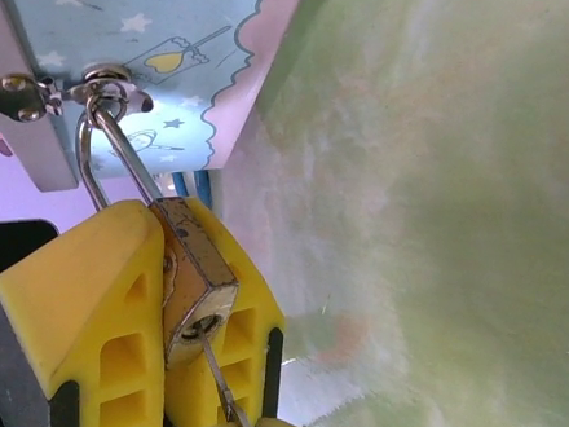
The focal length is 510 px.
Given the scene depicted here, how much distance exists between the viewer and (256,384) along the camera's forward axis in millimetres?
124

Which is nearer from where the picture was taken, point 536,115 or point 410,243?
point 536,115

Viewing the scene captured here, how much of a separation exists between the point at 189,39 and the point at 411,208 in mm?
65

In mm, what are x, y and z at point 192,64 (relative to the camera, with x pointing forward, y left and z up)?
(130, 24, 38)

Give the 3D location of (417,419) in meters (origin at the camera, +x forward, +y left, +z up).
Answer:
(0.129, -0.034, -0.053)

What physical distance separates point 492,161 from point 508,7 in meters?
0.02

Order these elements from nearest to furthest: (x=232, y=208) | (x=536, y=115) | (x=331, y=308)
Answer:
(x=536, y=115) < (x=331, y=308) < (x=232, y=208)

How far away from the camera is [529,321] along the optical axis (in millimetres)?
87

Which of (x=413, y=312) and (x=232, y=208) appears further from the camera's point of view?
(x=232, y=208)

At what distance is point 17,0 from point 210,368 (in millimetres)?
85

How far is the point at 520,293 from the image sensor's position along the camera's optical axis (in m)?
0.09

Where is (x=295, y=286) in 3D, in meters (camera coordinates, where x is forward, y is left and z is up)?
(0.201, -0.004, -0.029)

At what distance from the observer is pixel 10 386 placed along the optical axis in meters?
0.10

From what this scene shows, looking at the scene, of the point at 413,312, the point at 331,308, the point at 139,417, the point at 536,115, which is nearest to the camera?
the point at 536,115

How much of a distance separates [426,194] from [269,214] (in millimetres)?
112

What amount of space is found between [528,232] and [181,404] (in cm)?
8.7

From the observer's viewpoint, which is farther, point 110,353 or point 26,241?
point 26,241

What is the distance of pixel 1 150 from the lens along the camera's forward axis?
2.026 ft

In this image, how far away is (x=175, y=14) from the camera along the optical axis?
11.2 centimetres

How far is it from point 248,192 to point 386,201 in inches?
4.80

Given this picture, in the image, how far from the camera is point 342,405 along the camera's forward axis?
17.9cm

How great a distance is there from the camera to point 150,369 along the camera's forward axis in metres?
0.10

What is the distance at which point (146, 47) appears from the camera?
0.390ft
